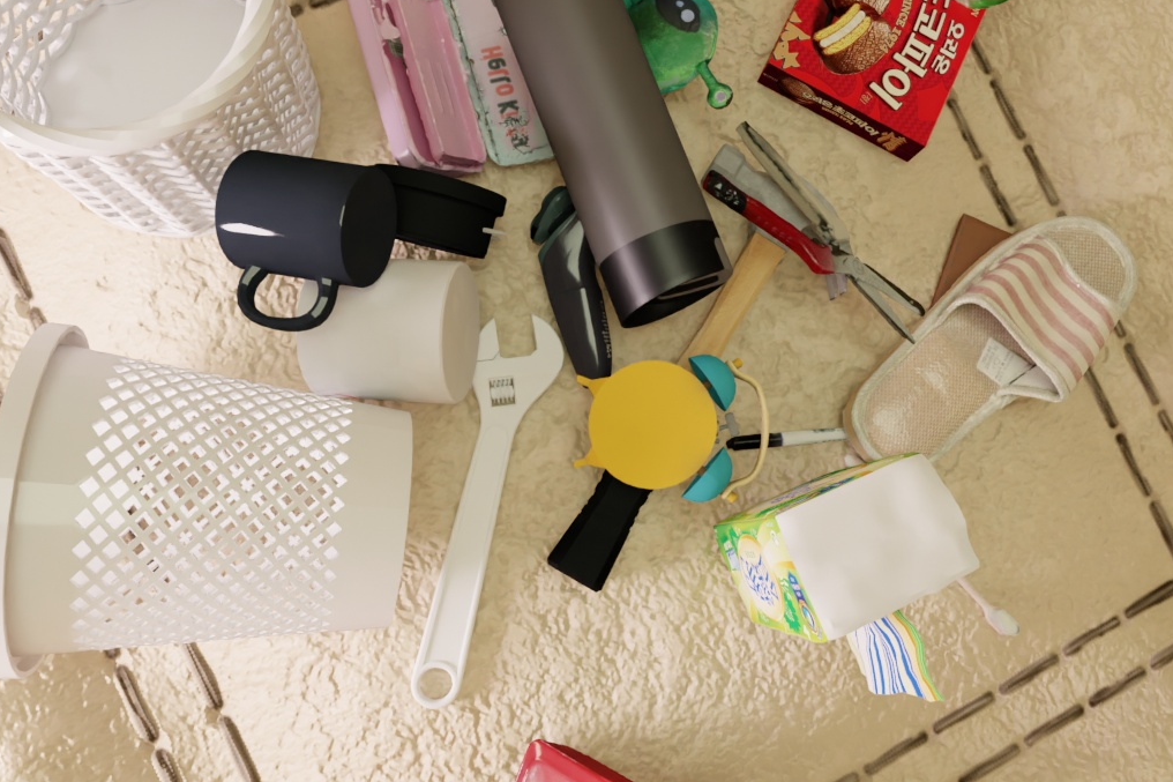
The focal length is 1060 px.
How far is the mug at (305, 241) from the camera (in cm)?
62.2
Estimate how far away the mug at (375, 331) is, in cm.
69.3
